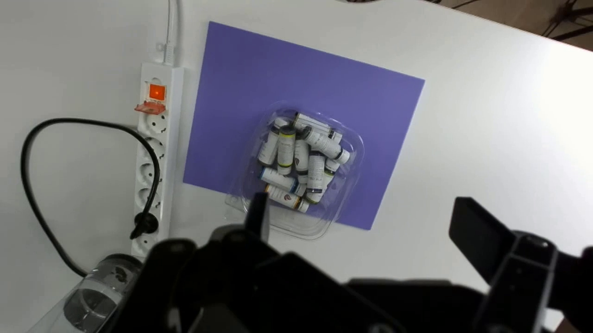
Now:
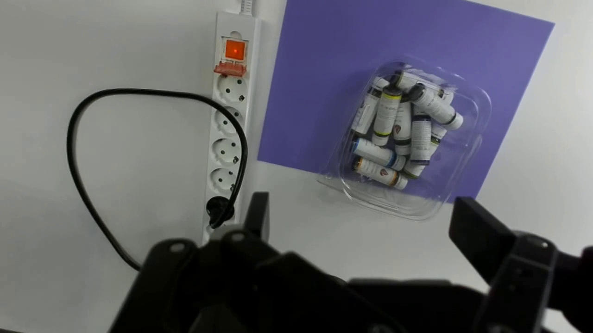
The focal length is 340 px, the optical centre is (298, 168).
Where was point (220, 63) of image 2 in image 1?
[145, 102]
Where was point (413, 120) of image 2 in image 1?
[310, 154]
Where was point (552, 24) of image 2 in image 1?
[423, 80]
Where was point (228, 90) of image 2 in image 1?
[154, 124]
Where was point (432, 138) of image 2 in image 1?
[326, 170]
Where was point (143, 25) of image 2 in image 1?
[86, 68]
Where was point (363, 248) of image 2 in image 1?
hidden
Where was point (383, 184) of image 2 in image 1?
[288, 207]
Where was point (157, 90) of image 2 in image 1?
[97, 120]
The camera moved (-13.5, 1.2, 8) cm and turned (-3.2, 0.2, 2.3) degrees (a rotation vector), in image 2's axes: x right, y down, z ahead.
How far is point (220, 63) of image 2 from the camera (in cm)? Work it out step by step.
Same point in image 1: (145, 102)
Lens distortion: small
With the camera's turn undone = (145, 102) rotated by (3.2, -0.2, -2.3) degrees = (139, 88)
Parallax in x = 139 - 220 = -81 px
Pixels from centre = 139 - 298 = -159 px
Depth = (focal length · move right - pixels from centre · move ahead) / parallax = (340 · (-13.5) - (-159) · 8) / (-81) = (-4590 - (-1272)) / (-81) = -3318 / (-81) = 41.0 cm
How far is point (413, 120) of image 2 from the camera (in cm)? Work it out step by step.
Same point in image 1: (310, 154)
Lens distortion: small
With the camera's turn undone = (310, 154) rotated by (3.2, -0.2, -2.3) degrees = (308, 134)
Parallax in x = 308 - 413 = -105 px
Pixels from centre = 308 - 298 = 10 px
Depth = (focal length · move right - pixels from centre · move ahead) / parallax = (340 · (-13.5) - 10 · 8) / (-105) = (-4590 - 80) / (-105) = -4670 / (-105) = 44.5 cm
